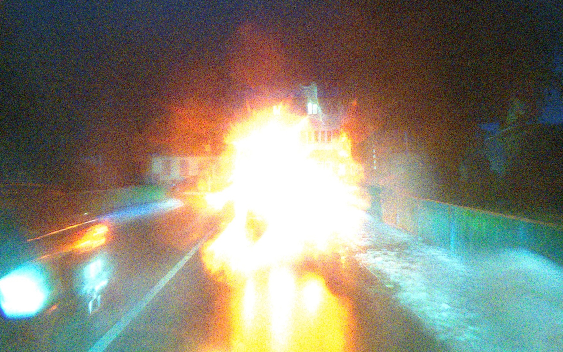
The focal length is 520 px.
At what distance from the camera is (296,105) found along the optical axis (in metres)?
61.3

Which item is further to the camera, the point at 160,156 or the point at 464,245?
the point at 160,156

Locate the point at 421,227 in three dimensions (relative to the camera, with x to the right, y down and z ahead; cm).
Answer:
(324, 113, 1192)

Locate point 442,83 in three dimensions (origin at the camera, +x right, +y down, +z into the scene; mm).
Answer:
(6838, -3734, 21844)

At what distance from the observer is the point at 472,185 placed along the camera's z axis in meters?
22.0

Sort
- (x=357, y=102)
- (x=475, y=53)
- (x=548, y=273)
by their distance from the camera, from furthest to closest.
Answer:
(x=357, y=102) → (x=475, y=53) → (x=548, y=273)

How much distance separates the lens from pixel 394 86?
21.6 metres

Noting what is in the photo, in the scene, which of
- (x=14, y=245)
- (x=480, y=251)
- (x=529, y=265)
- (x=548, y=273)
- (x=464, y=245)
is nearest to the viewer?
(x=14, y=245)

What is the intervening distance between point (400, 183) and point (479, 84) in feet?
26.0

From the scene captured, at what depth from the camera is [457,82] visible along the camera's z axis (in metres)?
19.7

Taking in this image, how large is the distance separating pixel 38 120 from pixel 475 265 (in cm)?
2634

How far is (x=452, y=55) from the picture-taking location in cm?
2006

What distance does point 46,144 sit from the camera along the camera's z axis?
28435 mm

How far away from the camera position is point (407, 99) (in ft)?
73.8

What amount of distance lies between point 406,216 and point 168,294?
8.21m

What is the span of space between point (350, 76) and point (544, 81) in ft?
28.0

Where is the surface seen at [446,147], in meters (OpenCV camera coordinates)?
(6.22, -1.01, 19.48)

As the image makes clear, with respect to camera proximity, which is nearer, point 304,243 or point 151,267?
point 151,267

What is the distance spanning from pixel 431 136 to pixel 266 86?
1876 inches

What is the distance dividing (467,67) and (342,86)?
505cm

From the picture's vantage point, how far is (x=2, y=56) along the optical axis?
27.7 meters

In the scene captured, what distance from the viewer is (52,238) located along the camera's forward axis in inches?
166

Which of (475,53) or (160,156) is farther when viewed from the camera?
(160,156)
